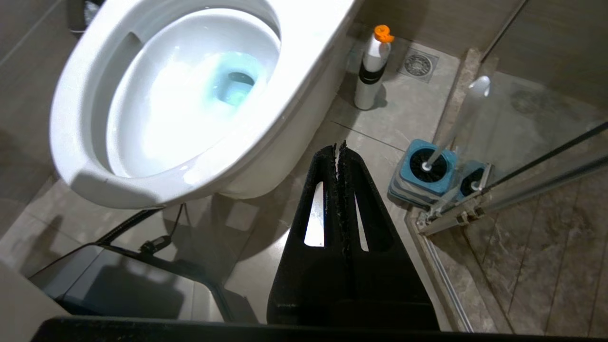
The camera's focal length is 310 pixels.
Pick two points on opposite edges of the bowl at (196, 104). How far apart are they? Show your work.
Actual size ≈ 59.3 cm
Endpoints: (52, 104), (329, 104)
Apparent size = 329 − 52 = 277 px
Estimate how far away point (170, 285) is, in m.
0.51
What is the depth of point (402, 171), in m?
0.64
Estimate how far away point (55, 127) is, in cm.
44.5
